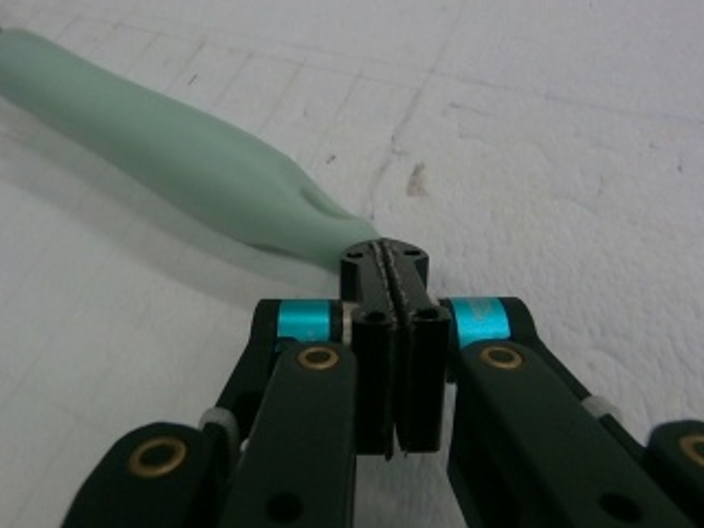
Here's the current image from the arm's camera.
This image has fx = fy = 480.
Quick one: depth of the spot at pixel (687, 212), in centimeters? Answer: 11.8 centimeters
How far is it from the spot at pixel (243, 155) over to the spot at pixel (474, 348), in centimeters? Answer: 6.6 centimeters
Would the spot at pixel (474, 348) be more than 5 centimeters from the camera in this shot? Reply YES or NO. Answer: YES
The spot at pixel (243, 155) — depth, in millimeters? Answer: 106 millimeters
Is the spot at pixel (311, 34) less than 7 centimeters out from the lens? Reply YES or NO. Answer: NO
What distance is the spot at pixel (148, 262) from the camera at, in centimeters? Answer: 12.5 centimeters
